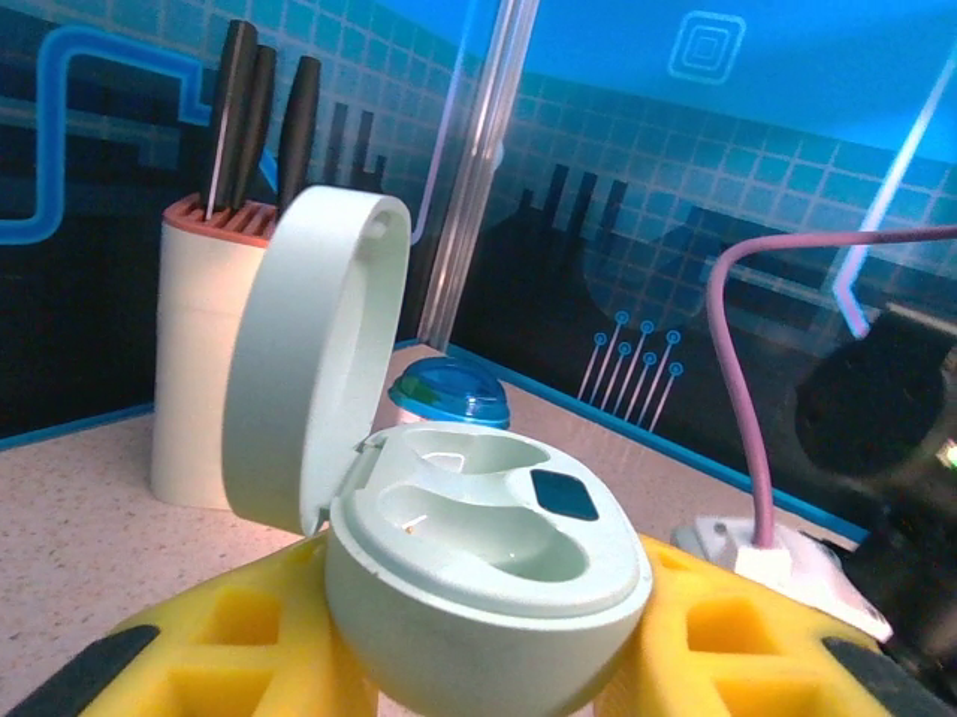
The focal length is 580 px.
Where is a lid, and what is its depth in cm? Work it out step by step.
Position in the image: (443, 389)
Opposite edges: (395, 382), (506, 397)
Span in pixels = sqrt((506 - 395)**2 + (397 - 382)**2) = 112 px
Actual span ~ 9.0 cm
Distance from the camera = focal length * actual span / span in pixels = 580 * 9.0 / 112 = 46.6 cm
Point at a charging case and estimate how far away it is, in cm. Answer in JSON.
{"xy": [489, 571], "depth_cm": 5.7}
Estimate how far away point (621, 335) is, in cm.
80.6
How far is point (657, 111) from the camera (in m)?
0.735
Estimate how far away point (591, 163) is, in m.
0.786
